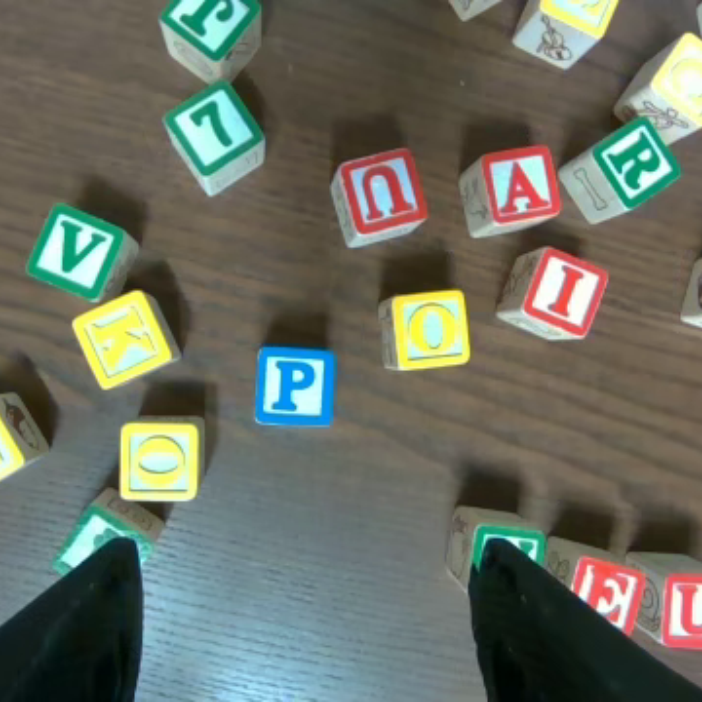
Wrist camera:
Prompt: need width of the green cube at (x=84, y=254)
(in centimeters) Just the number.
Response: 3.5

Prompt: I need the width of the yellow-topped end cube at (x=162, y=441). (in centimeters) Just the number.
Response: 3.1

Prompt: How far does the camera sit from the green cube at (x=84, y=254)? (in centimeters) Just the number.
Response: 24.3

